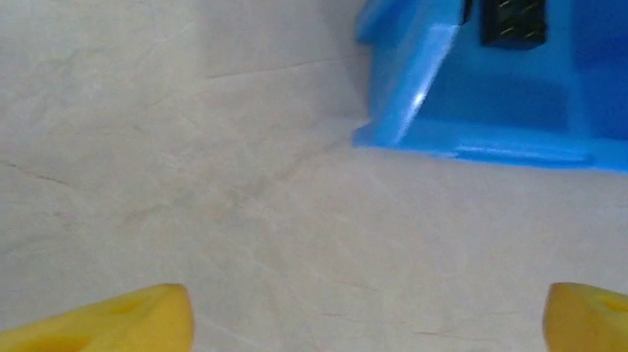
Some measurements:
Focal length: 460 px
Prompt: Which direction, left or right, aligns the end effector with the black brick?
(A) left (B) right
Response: B

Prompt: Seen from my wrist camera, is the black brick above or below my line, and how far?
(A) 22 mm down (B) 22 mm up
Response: B

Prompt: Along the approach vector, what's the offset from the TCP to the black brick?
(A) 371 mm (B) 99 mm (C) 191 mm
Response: C

